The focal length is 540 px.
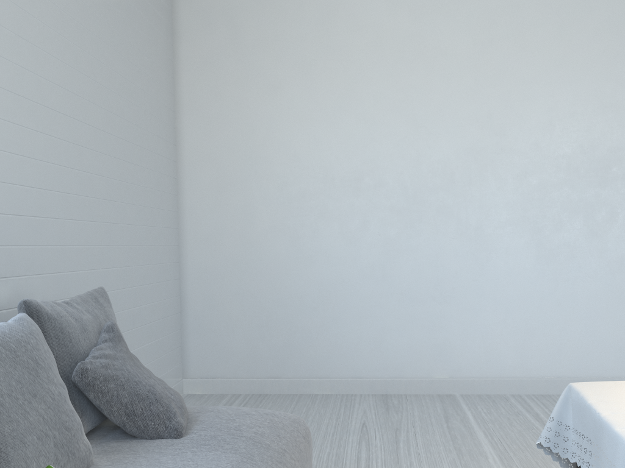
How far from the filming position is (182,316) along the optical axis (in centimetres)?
478

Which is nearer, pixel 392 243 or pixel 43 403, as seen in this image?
pixel 43 403

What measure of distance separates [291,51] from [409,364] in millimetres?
2869

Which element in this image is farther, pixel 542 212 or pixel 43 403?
pixel 542 212

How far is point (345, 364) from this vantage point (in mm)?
4625

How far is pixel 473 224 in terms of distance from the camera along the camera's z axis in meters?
4.51

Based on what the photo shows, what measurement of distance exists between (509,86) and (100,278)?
3.50 metres

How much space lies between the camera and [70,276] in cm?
306

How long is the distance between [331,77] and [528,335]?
8.95 ft

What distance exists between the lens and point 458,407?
4.15 m

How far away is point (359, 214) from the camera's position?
4613 millimetres

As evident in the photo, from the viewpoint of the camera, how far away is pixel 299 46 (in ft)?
15.3

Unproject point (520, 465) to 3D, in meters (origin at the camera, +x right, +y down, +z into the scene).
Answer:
(1.17, 1.25, 3.04)

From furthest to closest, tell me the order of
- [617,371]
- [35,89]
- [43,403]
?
1. [617,371]
2. [35,89]
3. [43,403]

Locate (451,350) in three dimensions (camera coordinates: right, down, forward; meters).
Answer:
(1.16, 0.89, 4.53)

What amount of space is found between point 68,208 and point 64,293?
481mm

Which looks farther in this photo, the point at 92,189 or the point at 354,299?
the point at 354,299

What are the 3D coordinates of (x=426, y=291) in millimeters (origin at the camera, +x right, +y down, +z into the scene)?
(962, 402, 4550)

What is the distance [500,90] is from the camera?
449 cm

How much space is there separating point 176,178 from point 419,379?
2721mm

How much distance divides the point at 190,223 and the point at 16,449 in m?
3.35

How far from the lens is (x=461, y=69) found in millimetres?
4523

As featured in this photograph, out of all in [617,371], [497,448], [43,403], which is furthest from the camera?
[617,371]
